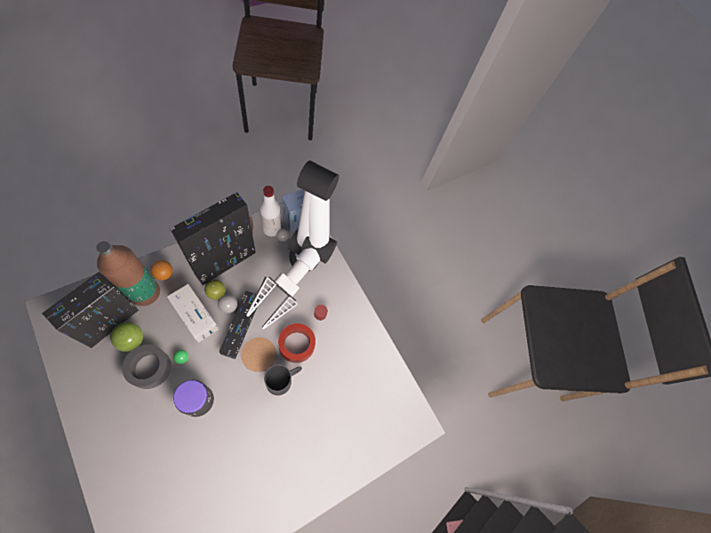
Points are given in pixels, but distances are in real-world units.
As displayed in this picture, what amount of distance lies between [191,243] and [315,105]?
187.7 centimetres

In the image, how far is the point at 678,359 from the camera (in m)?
1.498

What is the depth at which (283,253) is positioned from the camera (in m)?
1.390

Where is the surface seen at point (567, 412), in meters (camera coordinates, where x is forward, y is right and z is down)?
(2.108, 1.058, 0.730)

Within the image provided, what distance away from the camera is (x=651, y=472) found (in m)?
2.047

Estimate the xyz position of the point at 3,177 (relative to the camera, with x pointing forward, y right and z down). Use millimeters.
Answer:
(2193, -1830, -464)

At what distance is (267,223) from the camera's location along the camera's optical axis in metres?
1.328

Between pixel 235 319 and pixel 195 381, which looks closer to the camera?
pixel 195 381

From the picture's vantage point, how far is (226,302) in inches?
48.83

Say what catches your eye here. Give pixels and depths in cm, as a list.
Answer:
- box [238, 327]: 123.4 cm
- bottle [270, 212]: 127.6 cm
- mug [279, 378]: 122.5 cm

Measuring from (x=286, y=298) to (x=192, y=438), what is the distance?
44.8 centimetres

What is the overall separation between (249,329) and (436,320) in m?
1.199

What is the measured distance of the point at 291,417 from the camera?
3.912ft

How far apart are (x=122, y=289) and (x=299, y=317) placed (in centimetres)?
49.6

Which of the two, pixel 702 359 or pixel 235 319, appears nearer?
pixel 235 319

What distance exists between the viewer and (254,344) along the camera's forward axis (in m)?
1.255

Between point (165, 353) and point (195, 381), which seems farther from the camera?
point (165, 353)

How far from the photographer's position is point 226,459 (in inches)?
44.37
